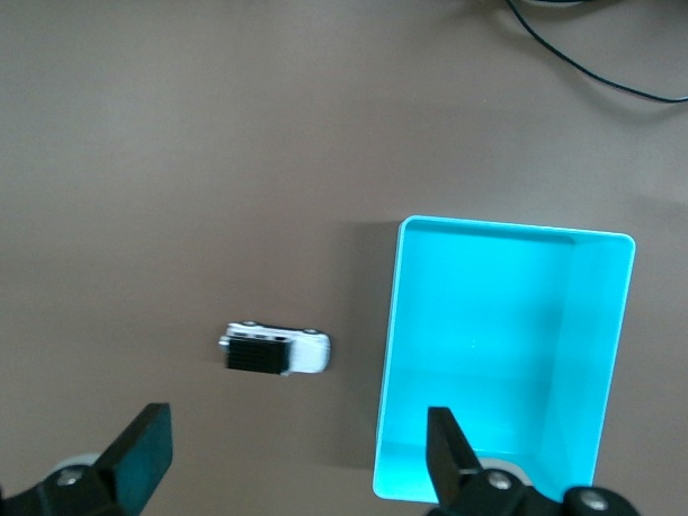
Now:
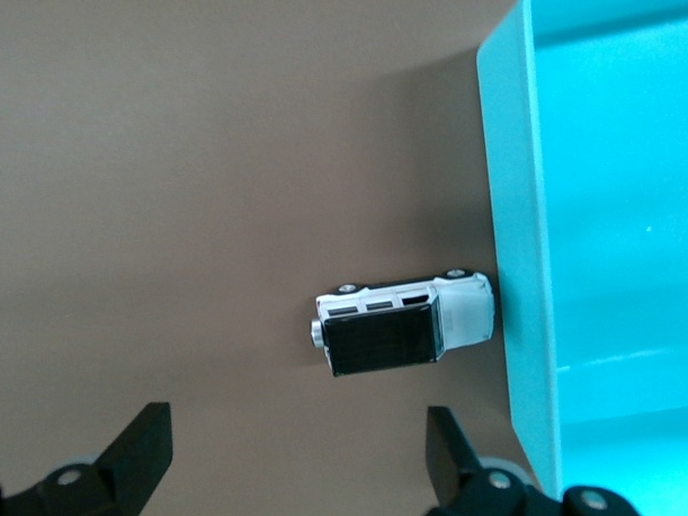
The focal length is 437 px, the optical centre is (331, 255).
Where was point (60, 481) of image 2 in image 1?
on the gripper
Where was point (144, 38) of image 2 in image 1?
[234, 173]
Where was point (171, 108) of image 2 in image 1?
[237, 211]
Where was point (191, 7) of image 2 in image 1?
[263, 165]
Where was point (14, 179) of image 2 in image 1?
[141, 223]
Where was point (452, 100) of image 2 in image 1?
[384, 246]
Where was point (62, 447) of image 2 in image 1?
[111, 380]
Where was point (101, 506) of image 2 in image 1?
on the gripper
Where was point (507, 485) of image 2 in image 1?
on the gripper
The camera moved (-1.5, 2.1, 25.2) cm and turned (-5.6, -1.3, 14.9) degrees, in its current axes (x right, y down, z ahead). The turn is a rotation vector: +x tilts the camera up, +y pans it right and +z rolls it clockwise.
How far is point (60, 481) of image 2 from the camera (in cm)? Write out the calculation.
Match in image 1: it moves with the camera, so can't triangulate
Depth: about 10.2 cm
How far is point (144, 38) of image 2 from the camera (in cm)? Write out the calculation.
Match in image 1: (234, 173)
Lens distortion: small
With the camera's turn undone = (234, 173) rotated by (5.6, 1.3, -14.9) degrees = (219, 156)
Disparity in y = 156 - 38 = 118 px
Pixels from centre = 156 - 255 = -99 px
Depth = (focal length * move down - pixels from centre * move ahead) / disparity = (437 * 2.1 - (-99) * 25.2) / 118 = (917.7 - (-2494.8)) / 118 = 3412.5 / 118 = 28.9 cm
